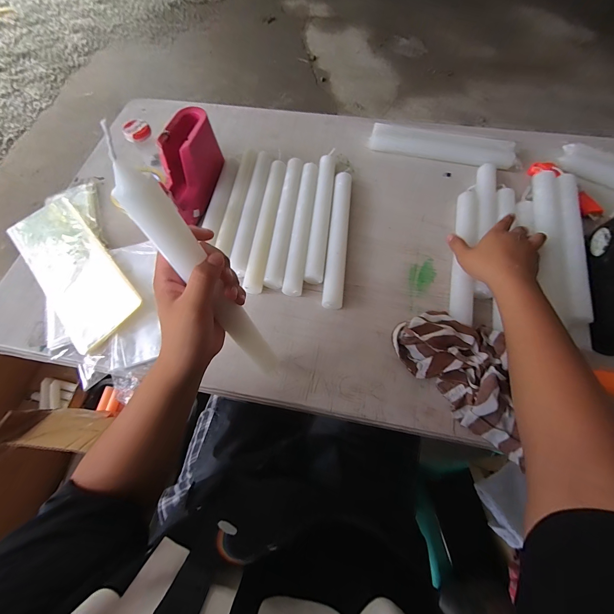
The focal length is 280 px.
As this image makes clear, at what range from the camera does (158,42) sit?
1.95 m

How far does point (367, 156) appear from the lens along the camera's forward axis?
53.9 cm

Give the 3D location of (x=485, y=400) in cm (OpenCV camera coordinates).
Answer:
(21.4, 11.2, 34.0)

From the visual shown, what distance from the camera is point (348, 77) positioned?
179.7 cm

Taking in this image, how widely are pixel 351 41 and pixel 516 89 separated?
1.10 meters

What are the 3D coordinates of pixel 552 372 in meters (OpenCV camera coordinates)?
(0.239, 0.063, 0.276)

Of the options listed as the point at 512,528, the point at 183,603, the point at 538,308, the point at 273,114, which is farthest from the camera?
the point at 273,114

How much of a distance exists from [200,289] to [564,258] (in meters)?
0.47

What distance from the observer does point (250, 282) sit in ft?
1.38

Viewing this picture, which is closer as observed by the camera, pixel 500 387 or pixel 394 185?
pixel 500 387

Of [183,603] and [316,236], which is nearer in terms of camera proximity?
[183,603]

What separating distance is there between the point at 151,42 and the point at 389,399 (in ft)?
9.03

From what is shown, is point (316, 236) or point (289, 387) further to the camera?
point (316, 236)

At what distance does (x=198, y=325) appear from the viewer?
235 mm

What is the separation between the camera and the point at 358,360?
15.45 inches

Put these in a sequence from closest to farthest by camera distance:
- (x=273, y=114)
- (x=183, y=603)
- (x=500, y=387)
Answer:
1. (x=183, y=603)
2. (x=500, y=387)
3. (x=273, y=114)

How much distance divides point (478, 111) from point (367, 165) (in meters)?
1.72

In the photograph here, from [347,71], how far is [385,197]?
186.0cm

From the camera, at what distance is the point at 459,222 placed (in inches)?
18.14

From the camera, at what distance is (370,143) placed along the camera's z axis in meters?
0.54

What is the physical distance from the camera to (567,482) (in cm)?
24.1

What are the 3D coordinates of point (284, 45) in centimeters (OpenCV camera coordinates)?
(-14.6, -172.7, 187.1)

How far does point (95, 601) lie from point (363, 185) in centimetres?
56.4
